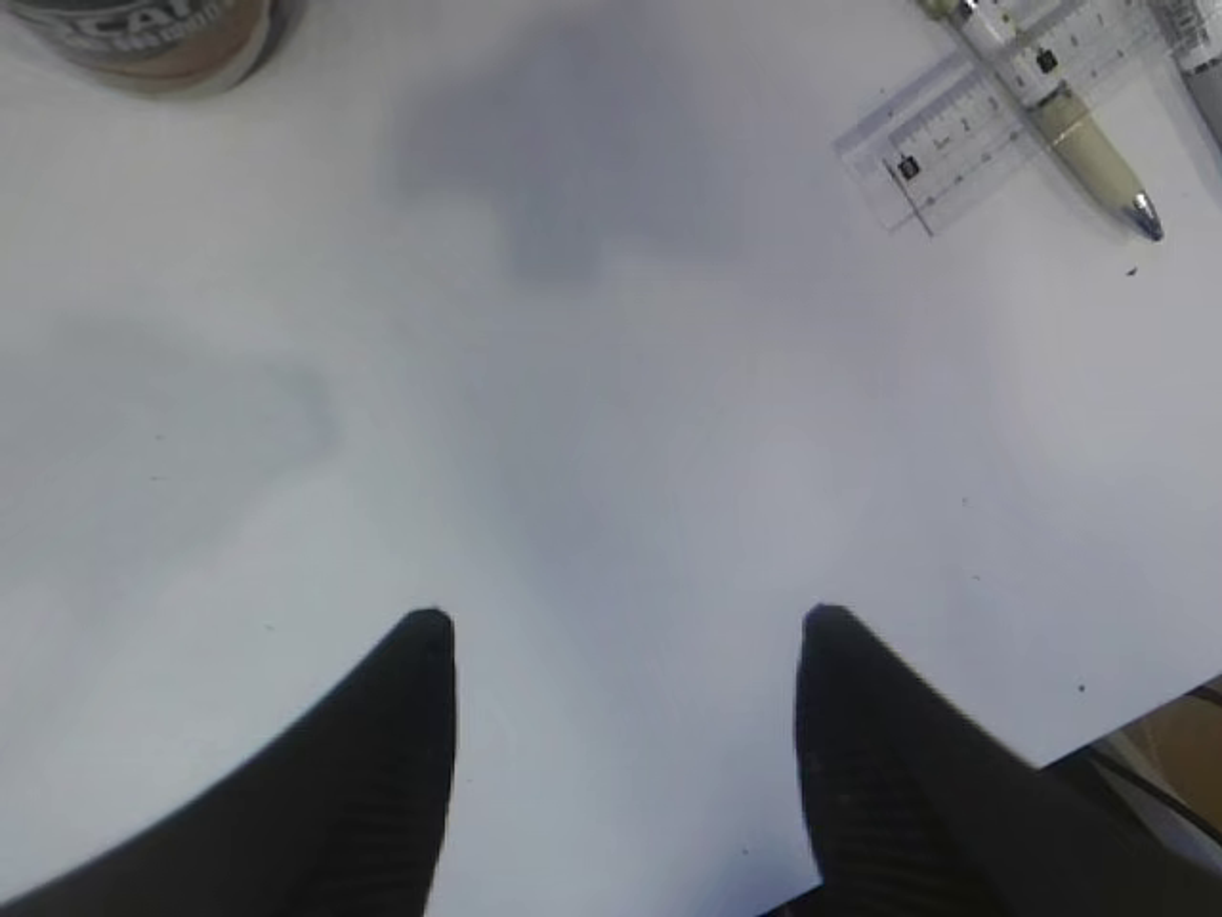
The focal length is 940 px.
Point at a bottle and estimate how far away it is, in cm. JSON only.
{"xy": [142, 46], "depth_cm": 18.7}
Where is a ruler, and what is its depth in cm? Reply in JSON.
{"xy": [948, 138], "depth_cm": 26.5}
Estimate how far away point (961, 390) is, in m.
0.273
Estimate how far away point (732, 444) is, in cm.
26.2
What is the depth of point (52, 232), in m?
0.227
